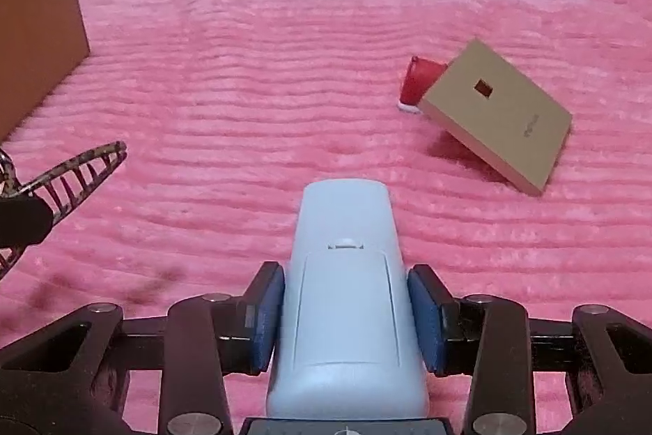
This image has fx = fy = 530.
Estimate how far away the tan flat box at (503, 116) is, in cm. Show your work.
True size ≈ 8.9 cm
Opposite edges: (444, 70), (557, 159)
Size in pixels = √((557 - 444)² + (159 - 70)²) = 144 px
Distance from the camera = focal length · true size / size in pixels = 530 · 8.9 / 144 = 32.8 cm
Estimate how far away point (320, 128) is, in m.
0.341
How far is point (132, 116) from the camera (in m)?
0.366
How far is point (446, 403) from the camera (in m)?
0.169
